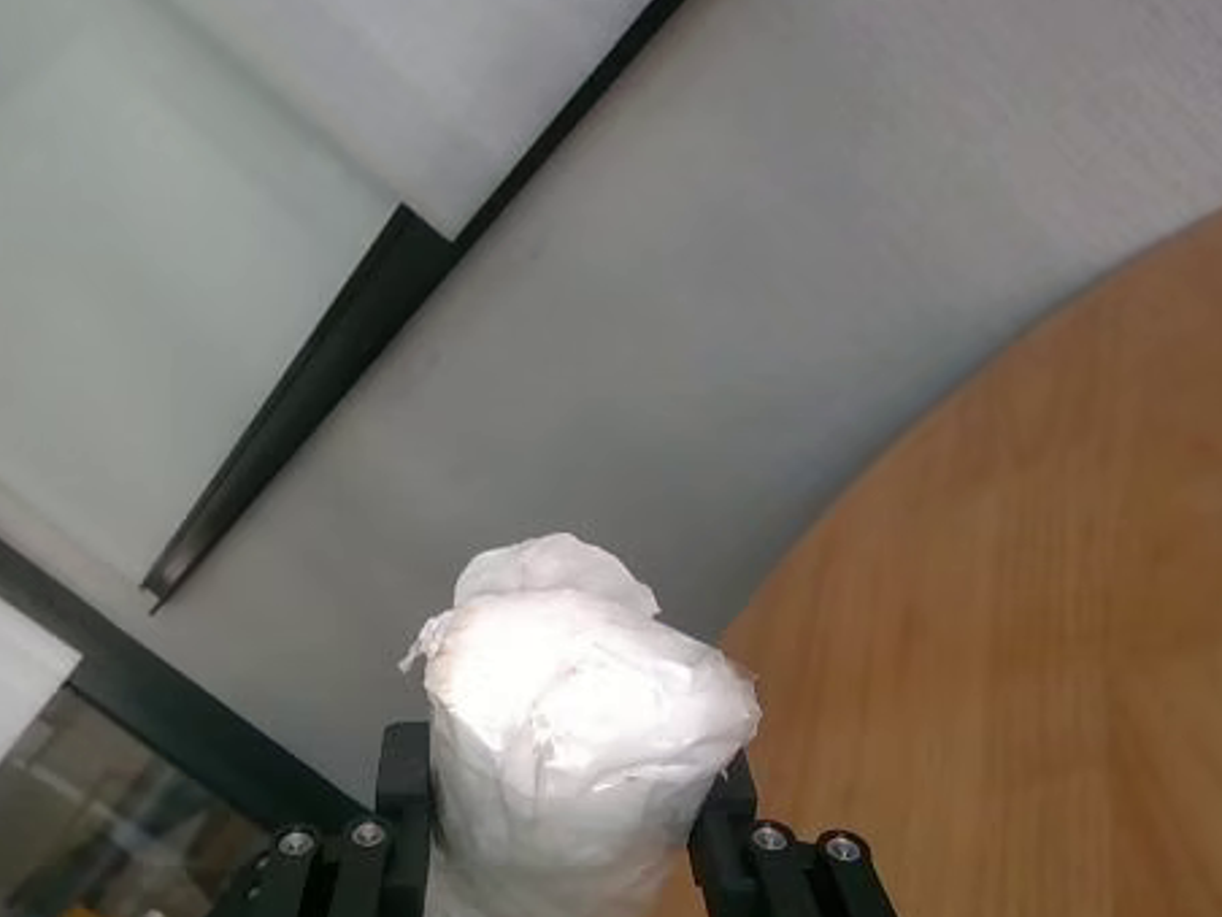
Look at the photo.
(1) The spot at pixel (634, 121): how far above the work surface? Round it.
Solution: Roughly 0.22 m.
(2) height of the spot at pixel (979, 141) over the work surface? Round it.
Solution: Roughly 0.09 m.
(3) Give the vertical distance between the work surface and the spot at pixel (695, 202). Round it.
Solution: Roughly 0.16 m.
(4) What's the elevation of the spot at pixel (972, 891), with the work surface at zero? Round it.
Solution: Roughly 0.00 m.
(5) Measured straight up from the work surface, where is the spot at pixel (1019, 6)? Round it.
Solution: Roughly 0.13 m.
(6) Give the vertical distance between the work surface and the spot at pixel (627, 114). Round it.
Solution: Roughly 0.22 m.
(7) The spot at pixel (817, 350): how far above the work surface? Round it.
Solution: Roughly 0.04 m.
